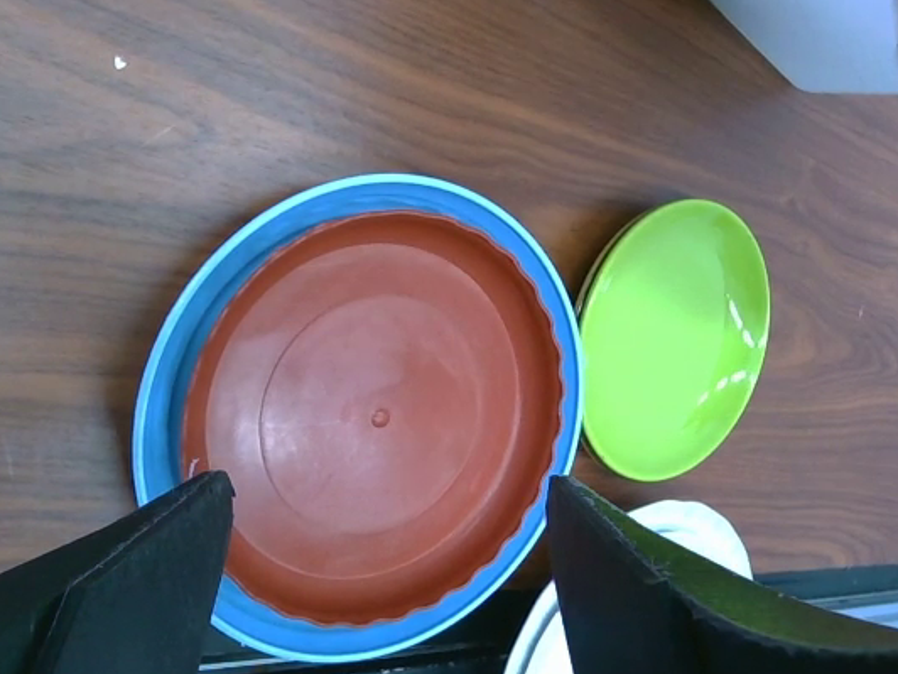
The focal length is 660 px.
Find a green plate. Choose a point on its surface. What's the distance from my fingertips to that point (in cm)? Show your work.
Where the fingertips would meet: at (388, 489), depth ≈ 14.8 cm
Green plate: at (674, 323), depth ≈ 36.3 cm
Forward = object depth − fingertip depth = 36.3 − 14.8 = 21.5 cm
Right of the fingertips ≈ 14.6 cm
Down from the fingertips ≈ -5.6 cm
Straight-line distance = √(forward² + right² + down²) = √(21.5² + 14.6² + (-5.6)²) = 26.6 cm
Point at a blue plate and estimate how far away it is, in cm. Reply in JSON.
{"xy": [242, 619], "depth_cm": 24.5}
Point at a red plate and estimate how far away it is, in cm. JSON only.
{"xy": [373, 391], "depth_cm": 28.2}
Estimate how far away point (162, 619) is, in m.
0.108
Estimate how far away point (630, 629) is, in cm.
9.1
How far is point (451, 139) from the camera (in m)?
0.280
